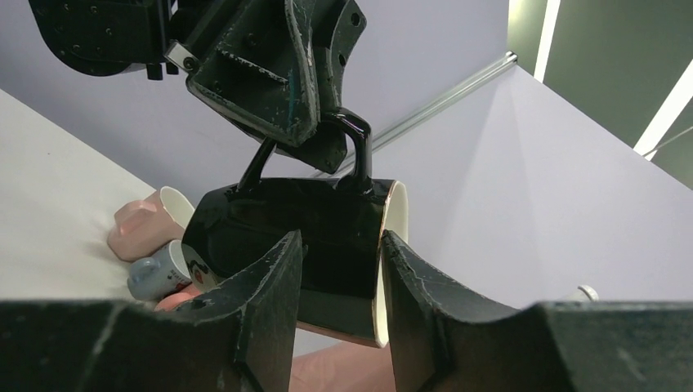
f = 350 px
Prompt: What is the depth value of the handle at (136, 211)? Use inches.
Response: approximately 19.0 in

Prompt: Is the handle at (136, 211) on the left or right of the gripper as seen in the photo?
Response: left

